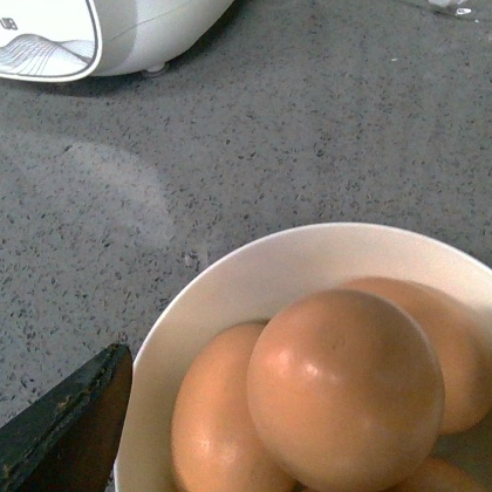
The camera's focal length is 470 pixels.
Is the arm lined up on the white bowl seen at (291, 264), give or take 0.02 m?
Yes
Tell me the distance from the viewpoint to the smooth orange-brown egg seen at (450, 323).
~0.130 m
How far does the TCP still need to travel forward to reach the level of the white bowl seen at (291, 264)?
~0.052 m
